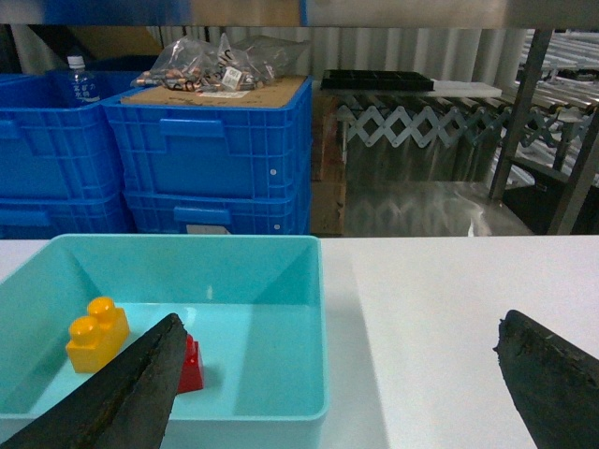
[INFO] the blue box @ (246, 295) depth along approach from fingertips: 295 mm
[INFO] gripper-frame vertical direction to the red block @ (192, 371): down
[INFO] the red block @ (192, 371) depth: 356 mm
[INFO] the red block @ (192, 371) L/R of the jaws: left
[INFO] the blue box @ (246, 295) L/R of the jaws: left
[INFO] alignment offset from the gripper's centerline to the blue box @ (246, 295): left 86 mm; down 236 mm
